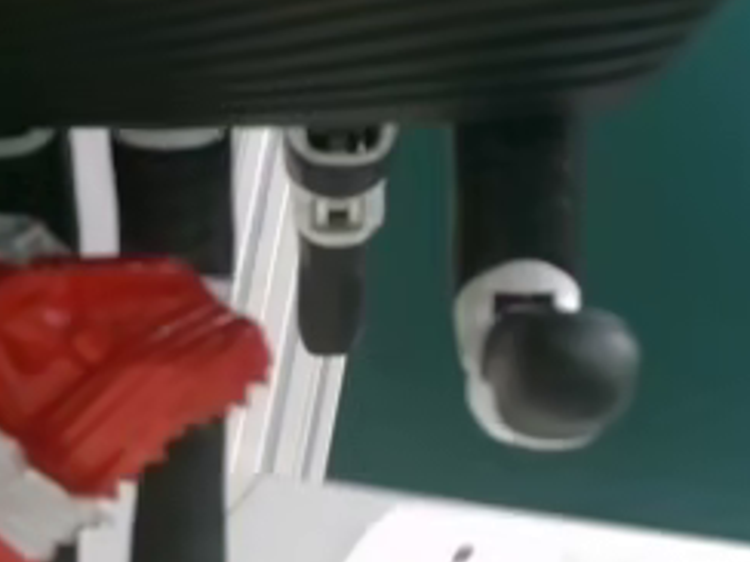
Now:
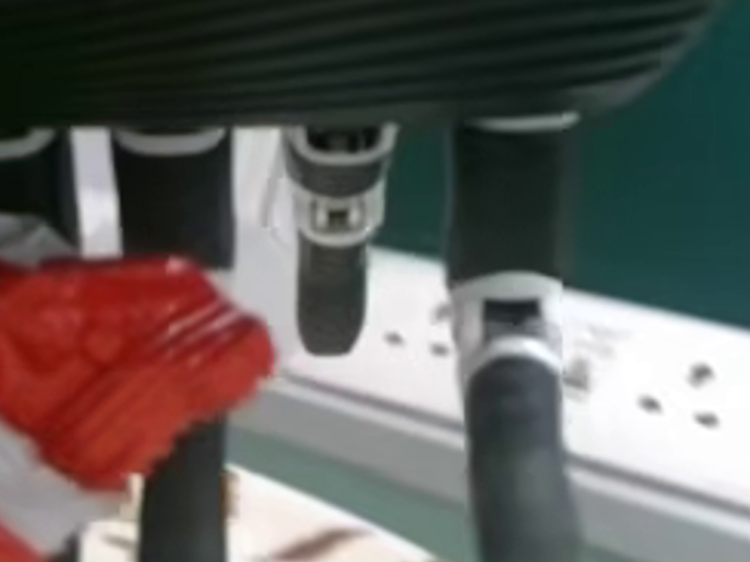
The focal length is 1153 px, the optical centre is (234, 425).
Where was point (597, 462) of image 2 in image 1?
out of view
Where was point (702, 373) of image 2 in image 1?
out of view
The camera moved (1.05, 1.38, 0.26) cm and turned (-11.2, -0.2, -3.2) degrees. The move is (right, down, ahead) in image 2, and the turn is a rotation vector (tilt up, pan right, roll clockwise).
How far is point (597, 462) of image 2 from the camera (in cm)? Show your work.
Same point in image 1: out of view, so can't triangulate
Depth by eye: about 37.7 cm
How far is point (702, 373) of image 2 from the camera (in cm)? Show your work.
Same point in image 1: out of view, so can't triangulate
Depth by eye: about 40.8 cm
